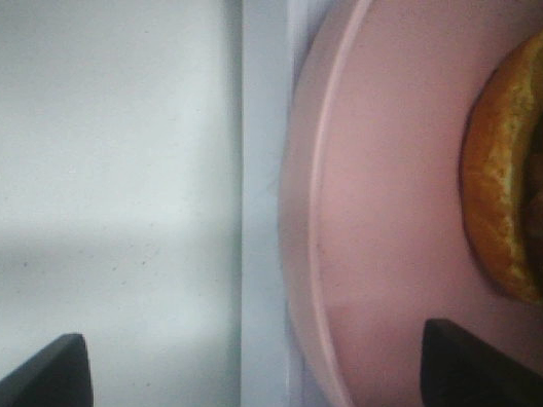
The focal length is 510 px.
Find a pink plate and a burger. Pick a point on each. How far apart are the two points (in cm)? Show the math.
Pink plate: at (378, 261), depth ≈ 18.3 cm
Burger: at (518, 158), depth ≈ 17.4 cm
Difference in the image plane ≈ 5.7 cm
Depth difference = 18.3 − 17.4 = 0.9 cm
Total distance = √(difference in the image plane² + depth difference²) = √(5.7² + 0.9²) = 5.8 cm
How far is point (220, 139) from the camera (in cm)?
19.4
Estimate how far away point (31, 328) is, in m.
0.165
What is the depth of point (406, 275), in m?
0.191
